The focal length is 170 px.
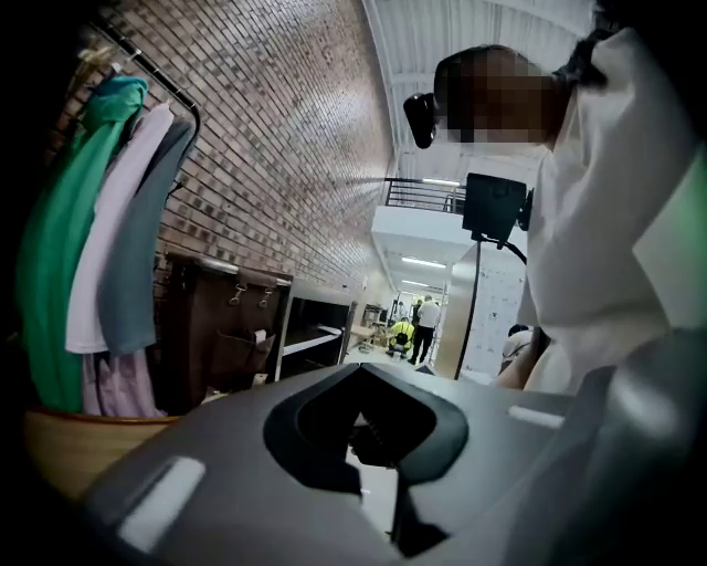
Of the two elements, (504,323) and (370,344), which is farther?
(370,344)

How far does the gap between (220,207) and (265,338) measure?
0.699 metres

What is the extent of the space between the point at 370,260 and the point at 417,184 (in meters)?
2.046

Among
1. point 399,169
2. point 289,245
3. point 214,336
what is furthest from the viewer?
point 399,169

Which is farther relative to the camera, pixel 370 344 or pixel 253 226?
pixel 370 344

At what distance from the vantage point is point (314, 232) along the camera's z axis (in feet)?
4.913

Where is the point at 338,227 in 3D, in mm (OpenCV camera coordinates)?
(-196, -641, 1912)

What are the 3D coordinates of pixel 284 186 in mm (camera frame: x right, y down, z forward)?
(-494, -666, 1025)

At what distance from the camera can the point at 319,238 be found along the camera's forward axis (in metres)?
1.600

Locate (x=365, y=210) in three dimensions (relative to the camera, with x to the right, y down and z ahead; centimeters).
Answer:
(16.4, -117.3, 263.5)

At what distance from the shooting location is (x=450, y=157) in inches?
142.92

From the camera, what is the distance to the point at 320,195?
144.5 centimetres

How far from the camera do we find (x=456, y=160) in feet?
11.978

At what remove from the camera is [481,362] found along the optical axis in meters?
1.716

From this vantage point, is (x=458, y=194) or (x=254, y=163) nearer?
(x=254, y=163)

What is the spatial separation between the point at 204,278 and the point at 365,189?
2.633m

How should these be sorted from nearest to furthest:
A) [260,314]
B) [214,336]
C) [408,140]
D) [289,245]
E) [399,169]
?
[214,336] < [260,314] < [289,245] < [408,140] < [399,169]

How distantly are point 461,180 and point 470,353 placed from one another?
5.026 metres

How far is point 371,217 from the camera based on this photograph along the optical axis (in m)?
3.047

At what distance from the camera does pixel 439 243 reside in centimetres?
285.0

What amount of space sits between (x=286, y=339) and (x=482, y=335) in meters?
2.207

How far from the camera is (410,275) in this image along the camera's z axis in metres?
5.142

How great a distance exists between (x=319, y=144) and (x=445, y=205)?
2.747m
